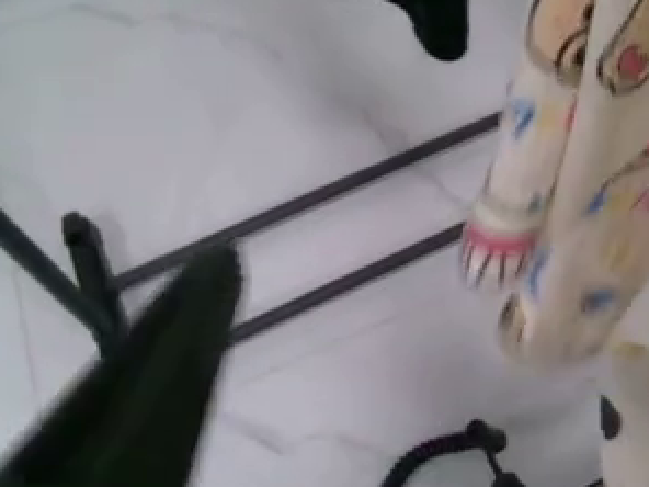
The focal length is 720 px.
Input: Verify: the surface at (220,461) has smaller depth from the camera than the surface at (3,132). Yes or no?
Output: yes
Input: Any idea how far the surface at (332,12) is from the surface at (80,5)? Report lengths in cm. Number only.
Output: 42.6
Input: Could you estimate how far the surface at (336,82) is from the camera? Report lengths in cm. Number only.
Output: 110.6
